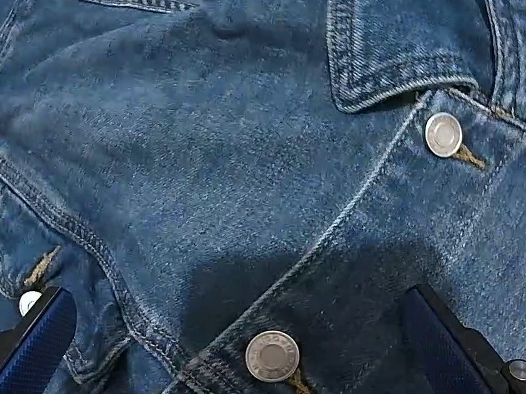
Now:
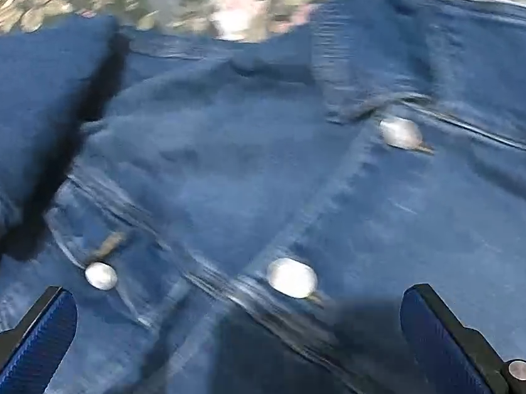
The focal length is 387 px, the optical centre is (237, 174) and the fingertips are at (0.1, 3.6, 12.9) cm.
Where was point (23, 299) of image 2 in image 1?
out of view
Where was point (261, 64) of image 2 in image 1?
[246, 23]
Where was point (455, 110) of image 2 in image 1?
[516, 106]
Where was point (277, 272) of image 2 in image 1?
[252, 346]
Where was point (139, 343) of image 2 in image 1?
out of view
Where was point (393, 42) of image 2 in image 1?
[434, 4]
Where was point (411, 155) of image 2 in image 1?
[454, 168]
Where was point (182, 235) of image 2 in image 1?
[127, 269]
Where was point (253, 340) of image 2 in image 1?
out of view
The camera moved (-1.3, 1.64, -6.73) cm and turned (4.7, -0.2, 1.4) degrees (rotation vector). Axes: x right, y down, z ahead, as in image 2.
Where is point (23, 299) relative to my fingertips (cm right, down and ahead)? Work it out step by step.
Same point in image 1: out of view, so can't triangulate
Depth by eye ≈ 23.6 cm
Right of the camera ≈ -15.3 cm
Down from the camera ≈ 8.9 cm
From the fingertips = (right, down, depth) - fingertips = (-15.3, 8.9, 23.6) - (0.1, 3.6, 12.9) = (-15.4, 5.3, 10.7) cm
Is that point where the fingertips would close? no
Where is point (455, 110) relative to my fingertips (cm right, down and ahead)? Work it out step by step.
Same point in image 1: (516, 106)
Lens distortion: too large to triangulate
Depth by eye ≈ 18.4 cm
Right of the camera ≈ 11.9 cm
Down from the camera ≈ -3.5 cm
From the fingertips = (right, down, depth) - fingertips = (11.9, -3.5, 18.4) - (0.1, 3.6, 12.9) = (11.8, -7.1, 5.5) cm
Is that point where the fingertips would close? no
